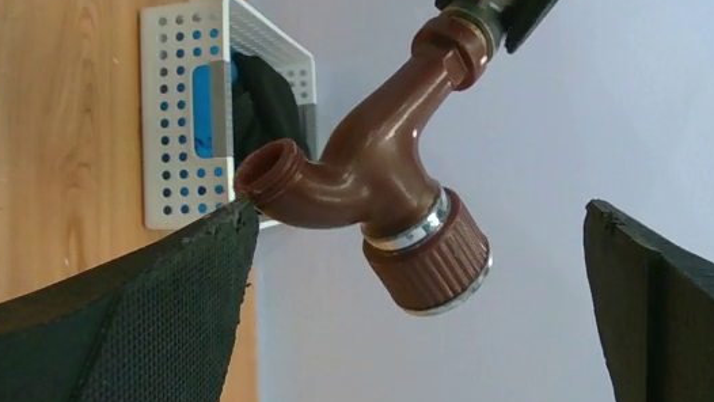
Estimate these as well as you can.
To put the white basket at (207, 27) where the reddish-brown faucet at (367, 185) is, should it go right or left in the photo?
right
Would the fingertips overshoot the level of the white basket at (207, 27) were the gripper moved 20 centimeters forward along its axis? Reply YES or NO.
NO
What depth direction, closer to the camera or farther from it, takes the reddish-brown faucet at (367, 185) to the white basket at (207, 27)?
farther
